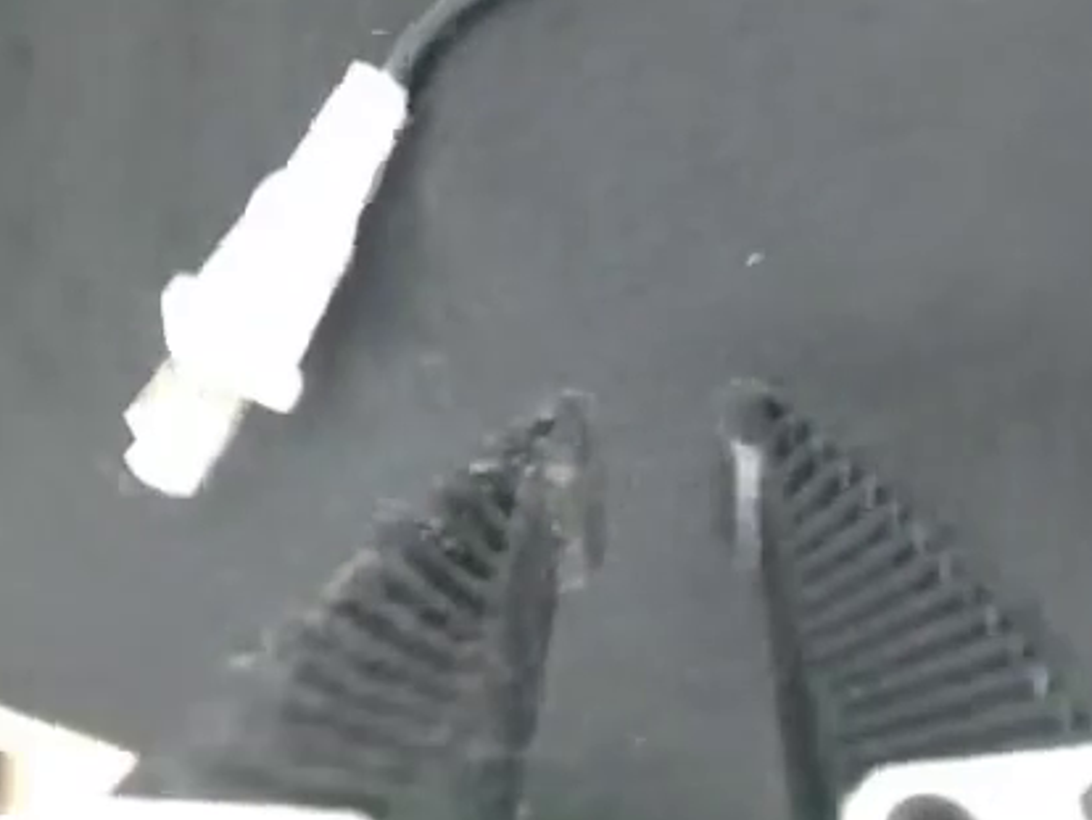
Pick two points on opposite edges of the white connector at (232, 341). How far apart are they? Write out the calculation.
Physical size ~ 5.5 cm
Opposite edges: (174, 494), (325, 100)
Size in pixels = sqrt((325 - 174)**2 + (494 - 100)**2) = 422 px
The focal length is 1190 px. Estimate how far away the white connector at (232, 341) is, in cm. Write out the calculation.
Depth = focal length * physical size / size in pixels = 1190 * 5.5 / 422 = 15.5 cm
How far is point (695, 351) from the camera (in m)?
0.160
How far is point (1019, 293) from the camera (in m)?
0.164
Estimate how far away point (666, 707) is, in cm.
17.6
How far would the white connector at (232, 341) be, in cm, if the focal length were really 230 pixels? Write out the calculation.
Depth = focal length * physical size / size in pixels = 230 * 5.5 / 422 = 3.0 cm
